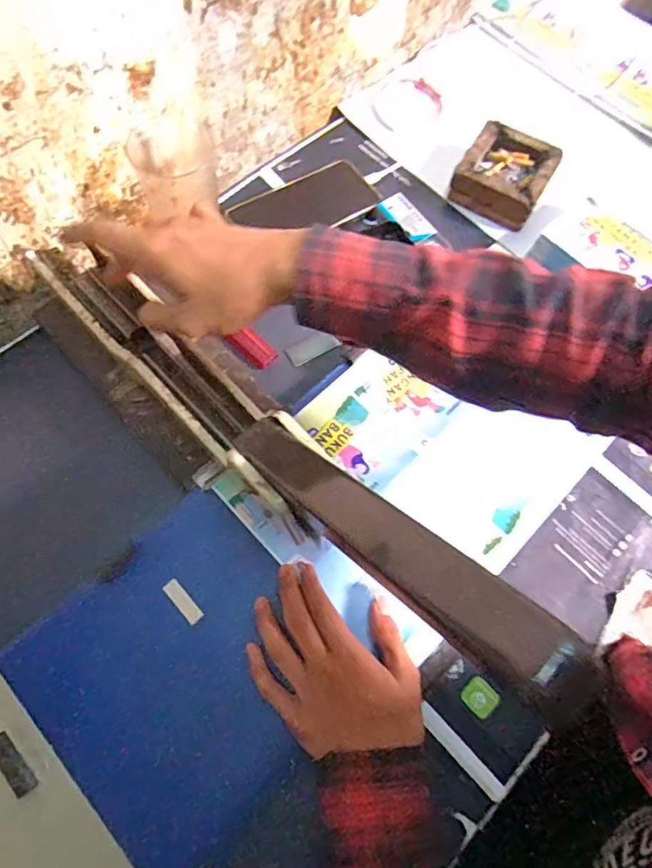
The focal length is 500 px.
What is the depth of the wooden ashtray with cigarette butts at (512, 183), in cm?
57.1
